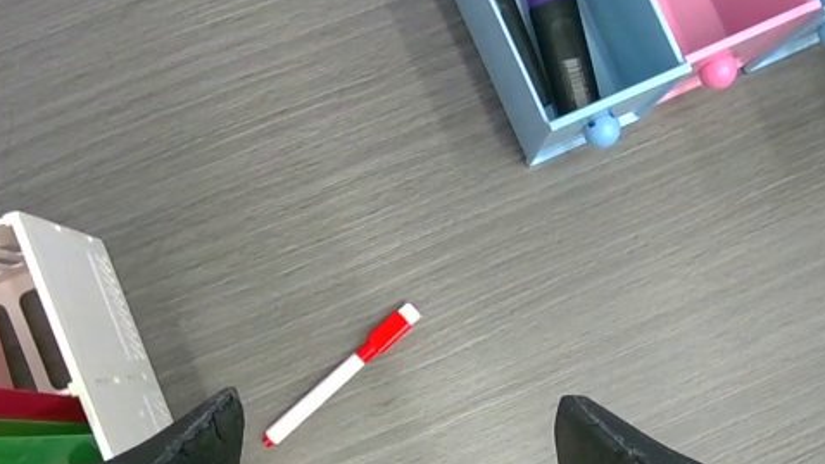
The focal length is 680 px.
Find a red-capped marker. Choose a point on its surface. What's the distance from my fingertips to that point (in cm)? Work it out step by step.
Where the fingertips would meet: at (405, 402), depth ≈ 14.9 cm
Red-capped marker: at (339, 375), depth ≈ 37.6 cm
Forward = object depth − fingertip depth = 37.6 − 14.9 = 22.7 cm
Right of the fingertips ≈ -4.2 cm
Down from the fingertips ≈ 1.3 cm
Straight-line distance = √(forward² + right² + down²) = √(22.7² + (-4.2)² + 1.3²) = 23.1 cm
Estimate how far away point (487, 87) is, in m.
0.396
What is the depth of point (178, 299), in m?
0.382
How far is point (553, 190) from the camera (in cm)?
39.5
